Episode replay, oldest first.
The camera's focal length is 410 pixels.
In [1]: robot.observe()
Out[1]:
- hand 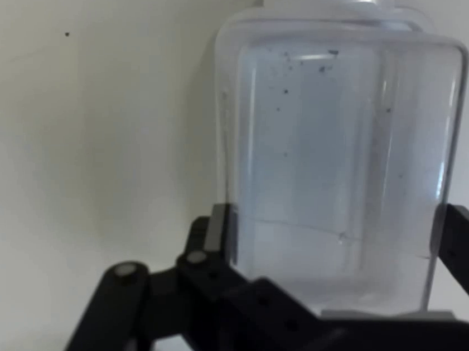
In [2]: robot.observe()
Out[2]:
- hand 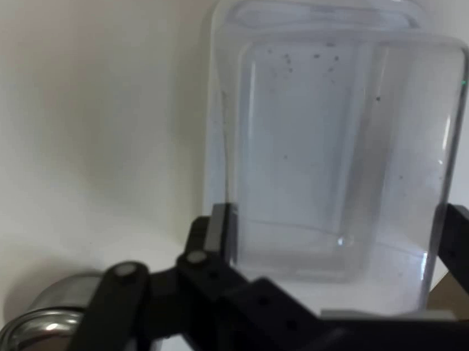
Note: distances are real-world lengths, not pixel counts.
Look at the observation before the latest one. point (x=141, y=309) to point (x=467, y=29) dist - 7.8 inches.
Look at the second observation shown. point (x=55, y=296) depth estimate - 9.7 inches.
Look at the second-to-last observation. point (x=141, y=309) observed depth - 3.9 inches.
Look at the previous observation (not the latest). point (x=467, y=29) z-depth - 7.7 inches.
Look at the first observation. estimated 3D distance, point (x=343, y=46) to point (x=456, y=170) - 3.7 inches.
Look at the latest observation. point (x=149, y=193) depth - 9.4 inches.
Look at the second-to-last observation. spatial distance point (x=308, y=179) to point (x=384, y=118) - 1.9 inches.
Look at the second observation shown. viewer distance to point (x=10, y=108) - 8.9 inches.
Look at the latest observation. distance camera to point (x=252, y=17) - 7.6 inches.
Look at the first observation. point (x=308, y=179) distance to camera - 8.1 inches.
